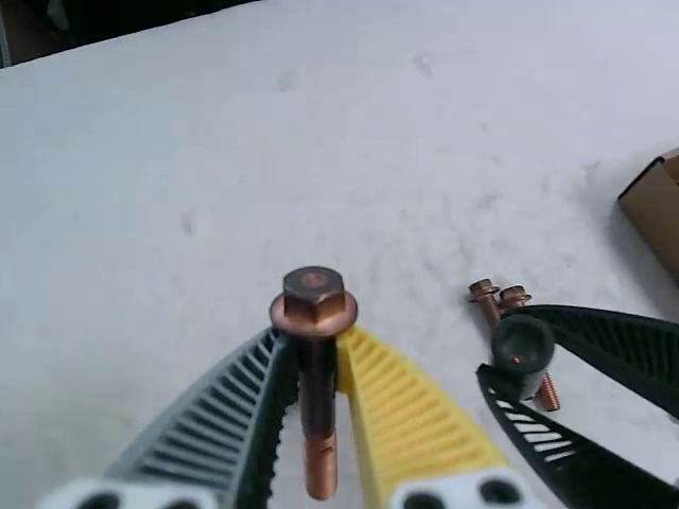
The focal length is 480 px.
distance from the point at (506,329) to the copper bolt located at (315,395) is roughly 6.6 cm
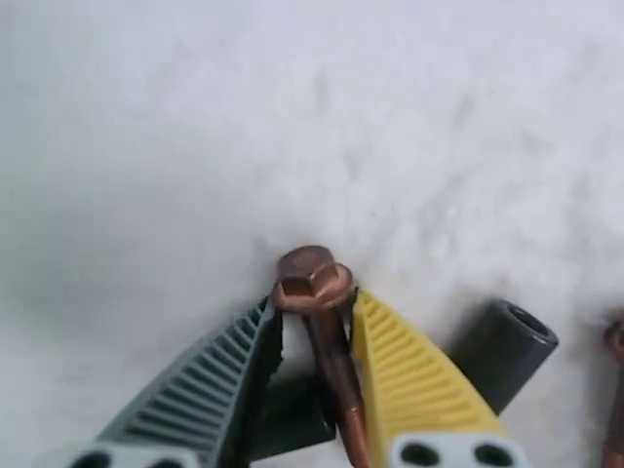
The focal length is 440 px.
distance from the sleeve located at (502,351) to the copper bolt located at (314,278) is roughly 5.7 cm
